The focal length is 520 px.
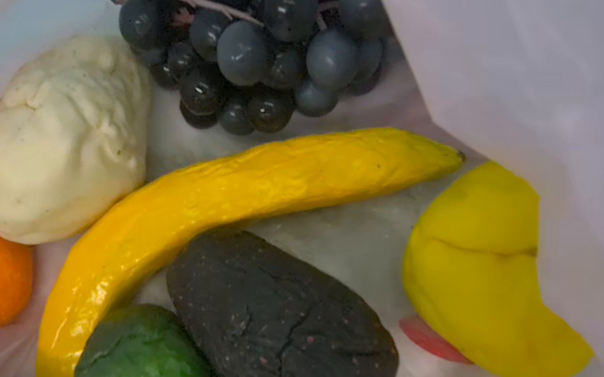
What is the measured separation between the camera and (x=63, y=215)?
0.184m

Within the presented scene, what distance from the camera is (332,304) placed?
6.60 inches

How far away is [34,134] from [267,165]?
83mm

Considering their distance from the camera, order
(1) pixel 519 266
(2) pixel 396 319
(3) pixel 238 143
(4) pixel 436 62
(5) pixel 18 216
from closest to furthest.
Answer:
1. (4) pixel 436 62
2. (1) pixel 519 266
3. (5) pixel 18 216
4. (2) pixel 396 319
5. (3) pixel 238 143

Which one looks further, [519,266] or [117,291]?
[117,291]

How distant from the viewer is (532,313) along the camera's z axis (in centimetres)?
15.0

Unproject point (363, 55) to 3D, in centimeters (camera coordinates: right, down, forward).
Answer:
(2.0, -4.2, 19.4)

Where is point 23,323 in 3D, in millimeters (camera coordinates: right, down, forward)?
(-125, 56, 213)

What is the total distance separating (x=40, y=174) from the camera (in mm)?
172

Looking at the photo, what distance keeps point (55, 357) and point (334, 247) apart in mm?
119

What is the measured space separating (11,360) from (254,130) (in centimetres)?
14.4

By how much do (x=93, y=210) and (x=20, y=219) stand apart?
0.090ft

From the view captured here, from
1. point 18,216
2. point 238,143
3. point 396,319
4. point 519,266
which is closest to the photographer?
point 519,266

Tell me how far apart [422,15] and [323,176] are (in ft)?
0.289

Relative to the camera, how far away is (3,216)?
0.174 metres

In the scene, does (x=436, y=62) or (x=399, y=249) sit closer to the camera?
(x=436, y=62)

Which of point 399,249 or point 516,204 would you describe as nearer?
point 516,204

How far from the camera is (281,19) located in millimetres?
178

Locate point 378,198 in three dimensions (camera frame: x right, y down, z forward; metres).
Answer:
(0.030, 0.005, 0.221)

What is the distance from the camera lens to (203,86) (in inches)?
7.89

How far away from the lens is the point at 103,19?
0.824 ft

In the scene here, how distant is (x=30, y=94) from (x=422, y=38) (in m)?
0.133

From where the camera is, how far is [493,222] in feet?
0.514
